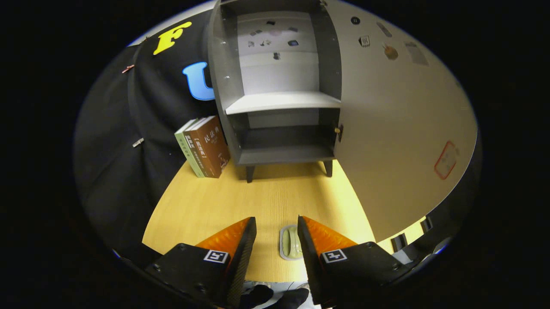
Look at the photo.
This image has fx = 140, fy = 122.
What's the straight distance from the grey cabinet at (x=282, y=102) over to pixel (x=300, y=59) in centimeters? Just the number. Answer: 34.1
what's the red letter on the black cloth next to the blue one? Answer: There's no red letter there; the one next to the blue letter is yellow.
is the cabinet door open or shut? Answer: The cabinet door is open, swung out to the right.
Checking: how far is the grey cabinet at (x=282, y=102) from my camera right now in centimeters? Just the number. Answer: 36.1
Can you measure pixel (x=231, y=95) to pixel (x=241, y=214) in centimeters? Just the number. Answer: 43.8
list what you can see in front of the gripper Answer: A small cabinet, some books, a black cloth with coloured letters, and a small pale oval object on a wooden surface.
